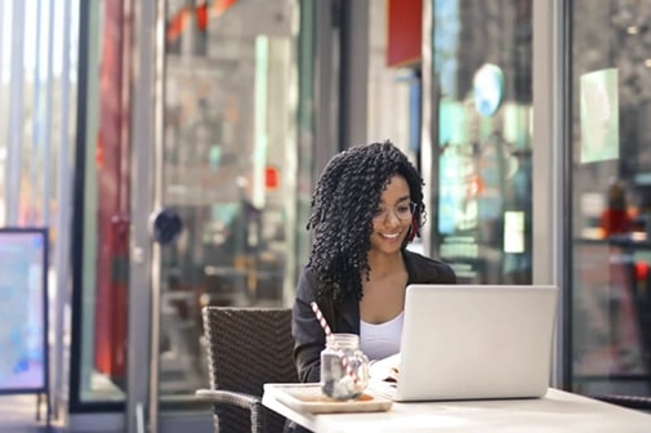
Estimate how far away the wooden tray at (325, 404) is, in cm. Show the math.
Opposite edges: (275, 398), (391, 403)
Physical size ≈ 24.2 cm
Size in the image = √((391 − 275)² + (403 − 398)²) = 116 px
Focal length ≈ 1150 px
Distance = focal length × physical size ÷ size in the image = 1150 × 24.2 ÷ 116 = 239.9 cm
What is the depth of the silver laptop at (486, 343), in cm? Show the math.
Opposite edges: (401, 345), (552, 345)
Physical size ≈ 32.8 cm
Size in the image = 552 − 401 = 151 px
Distance = focal length × physical size ÷ size in the image = 1150 × 32.8 ÷ 151 = 249.8 cm
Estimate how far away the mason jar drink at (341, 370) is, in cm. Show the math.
Opposite edges: (344, 333), (344, 399)
Physical size ≈ 13.9 cm
Size in the image = 399 − 333 = 66 px
Distance = focal length × physical size ÷ size in the image = 1150 × 13.9 ÷ 66 = 242.2 cm
